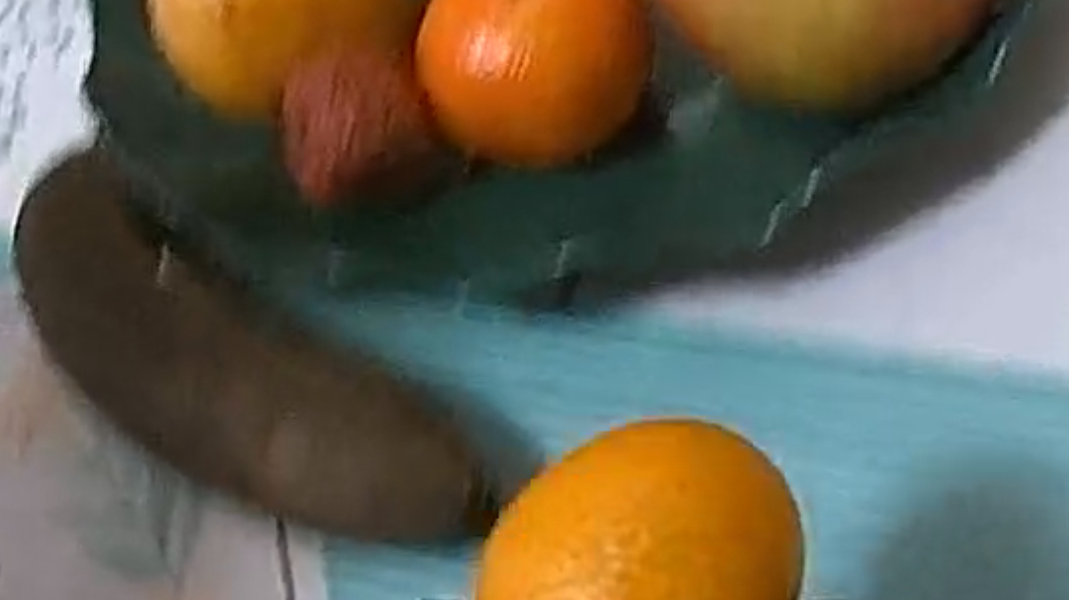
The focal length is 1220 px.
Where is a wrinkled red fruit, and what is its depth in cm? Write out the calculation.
Pixel: (354, 114)
Opposite edges: (336, 55), (378, 202)
Span in pixels = sqrt((378 - 336)^2 + (202 - 55)^2) = 153 px
Real span ≈ 3.0 cm
Distance from the camera = focal length * real span / span in pixels = 1220 * 3.0 / 153 = 23.9 cm
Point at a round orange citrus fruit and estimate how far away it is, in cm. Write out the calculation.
Pixel: (531, 42)
Opposite edges: (416, 47), (650, 47)
Span in pixels = 650 - 416 = 234 px
Real span ≈ 4.5 cm
Distance from the camera = focal length * real span / span in pixels = 1220 * 4.5 / 234 = 23.5 cm
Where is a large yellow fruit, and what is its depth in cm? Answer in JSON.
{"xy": [642, 581], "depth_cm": 10.9}
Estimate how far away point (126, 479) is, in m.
0.23
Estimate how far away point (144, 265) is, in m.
0.22
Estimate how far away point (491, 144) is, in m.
0.23
